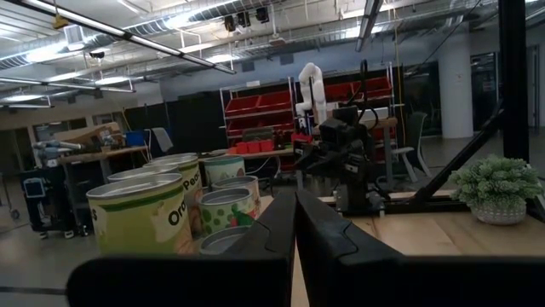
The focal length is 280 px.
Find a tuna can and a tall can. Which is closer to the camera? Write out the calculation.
Tuna can: pixel (224, 166), depth ≈ 40.6 cm
Tall can: pixel (186, 162), depth ≈ 31.6 cm
Compare the depths: 31.6 < 40.6
Closer: tall can
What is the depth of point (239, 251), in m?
0.061
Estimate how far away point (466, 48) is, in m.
5.160
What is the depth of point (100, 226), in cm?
17.6
